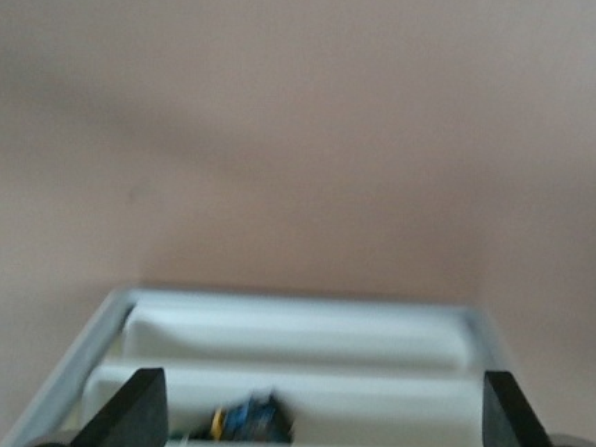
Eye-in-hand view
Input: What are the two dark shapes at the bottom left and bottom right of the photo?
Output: They are the fingers of the gripper.
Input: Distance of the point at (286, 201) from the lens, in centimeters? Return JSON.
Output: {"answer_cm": 39.8}
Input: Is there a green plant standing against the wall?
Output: No, there is no plant against the wall.
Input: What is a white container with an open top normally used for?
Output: Holding or storing things
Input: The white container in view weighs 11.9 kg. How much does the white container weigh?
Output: 11.9 kg
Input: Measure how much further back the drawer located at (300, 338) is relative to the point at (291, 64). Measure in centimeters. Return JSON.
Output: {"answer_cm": 6.1}
